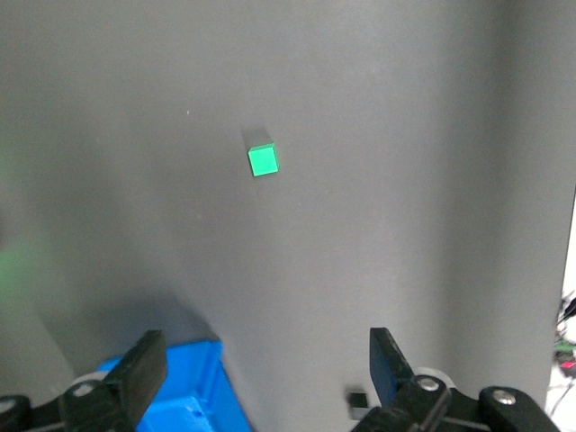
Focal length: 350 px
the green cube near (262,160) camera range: 499 mm
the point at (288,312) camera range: 624 mm
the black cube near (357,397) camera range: 696 mm
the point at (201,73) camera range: 480 mm
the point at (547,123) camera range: 493 mm
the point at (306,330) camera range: 638 mm
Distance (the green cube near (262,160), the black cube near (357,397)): 514 mm
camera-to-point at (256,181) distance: 537 mm
